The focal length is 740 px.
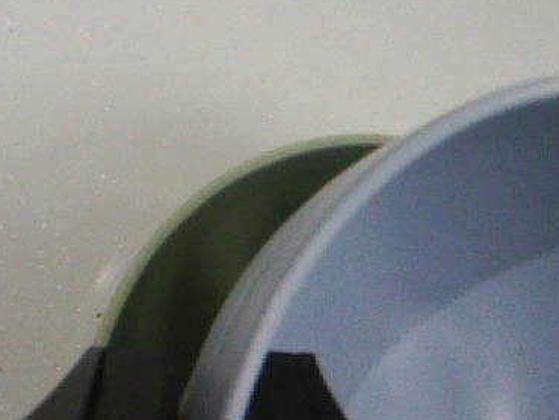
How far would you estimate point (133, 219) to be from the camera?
213 mm

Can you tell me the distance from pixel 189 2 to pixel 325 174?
6.7cm

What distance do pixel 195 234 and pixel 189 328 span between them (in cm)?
2.7

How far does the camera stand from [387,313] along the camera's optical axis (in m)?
0.161

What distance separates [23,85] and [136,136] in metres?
0.035

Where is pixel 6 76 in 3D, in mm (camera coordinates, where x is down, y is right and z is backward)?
(-38, -78, -207)

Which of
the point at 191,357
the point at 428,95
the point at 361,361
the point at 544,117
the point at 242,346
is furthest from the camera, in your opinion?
the point at 428,95

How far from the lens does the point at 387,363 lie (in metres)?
0.166

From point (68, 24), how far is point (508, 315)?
0.470 ft

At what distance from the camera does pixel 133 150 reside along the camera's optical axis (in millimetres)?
215

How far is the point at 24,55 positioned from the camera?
0.209m

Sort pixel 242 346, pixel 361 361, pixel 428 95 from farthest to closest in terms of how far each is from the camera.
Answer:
pixel 428 95 → pixel 361 361 → pixel 242 346

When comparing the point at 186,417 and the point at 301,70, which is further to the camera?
the point at 301,70

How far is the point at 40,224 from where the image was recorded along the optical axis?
20.4 centimetres

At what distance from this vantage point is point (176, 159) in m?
0.219

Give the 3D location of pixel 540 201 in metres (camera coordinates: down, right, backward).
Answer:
(-0.002, 0.052, -0.155)

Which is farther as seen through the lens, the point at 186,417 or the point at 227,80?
the point at 227,80

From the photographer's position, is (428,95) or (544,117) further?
(428,95)

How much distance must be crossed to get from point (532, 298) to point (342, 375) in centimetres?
4.6

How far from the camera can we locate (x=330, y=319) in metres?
0.152

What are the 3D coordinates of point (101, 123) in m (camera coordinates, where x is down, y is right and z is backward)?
(-0.026, -0.052, -0.214)

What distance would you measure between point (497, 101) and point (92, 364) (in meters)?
0.082

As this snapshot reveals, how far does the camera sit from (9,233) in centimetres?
20.1
